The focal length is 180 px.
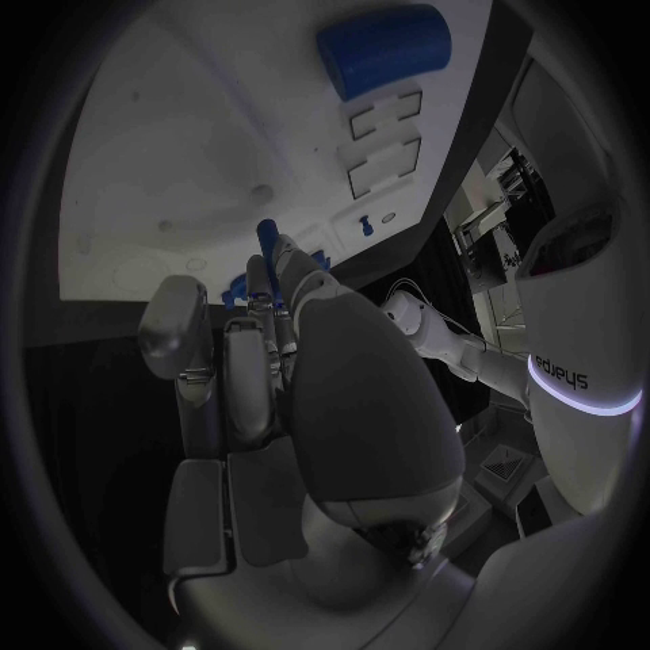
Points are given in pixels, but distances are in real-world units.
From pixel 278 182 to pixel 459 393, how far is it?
1.54 metres

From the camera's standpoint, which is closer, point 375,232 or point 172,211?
point 172,211

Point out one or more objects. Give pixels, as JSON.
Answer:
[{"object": "board", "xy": [163, 150]}, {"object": "peg", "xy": [267, 249]}]

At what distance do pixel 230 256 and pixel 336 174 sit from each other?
0.12m

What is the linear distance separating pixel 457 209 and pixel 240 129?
163.8cm

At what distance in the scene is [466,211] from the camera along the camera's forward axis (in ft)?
3.33

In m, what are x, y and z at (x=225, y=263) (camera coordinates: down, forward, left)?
(-0.054, 0.183, 0.105)

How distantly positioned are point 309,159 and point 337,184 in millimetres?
45

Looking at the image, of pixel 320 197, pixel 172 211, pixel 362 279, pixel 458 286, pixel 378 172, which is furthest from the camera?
pixel 458 286

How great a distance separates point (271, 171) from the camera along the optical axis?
0.10 metres

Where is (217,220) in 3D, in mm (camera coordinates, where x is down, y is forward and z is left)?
(-63, 118, 78)

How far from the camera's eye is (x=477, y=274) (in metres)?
1.22

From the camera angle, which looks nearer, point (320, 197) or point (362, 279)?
point (320, 197)

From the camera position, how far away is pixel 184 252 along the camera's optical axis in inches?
5.21

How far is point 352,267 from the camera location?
1.399 ft

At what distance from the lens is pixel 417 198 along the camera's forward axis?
0.753 feet

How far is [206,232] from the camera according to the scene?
4.83 inches

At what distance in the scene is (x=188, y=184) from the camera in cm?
7.9
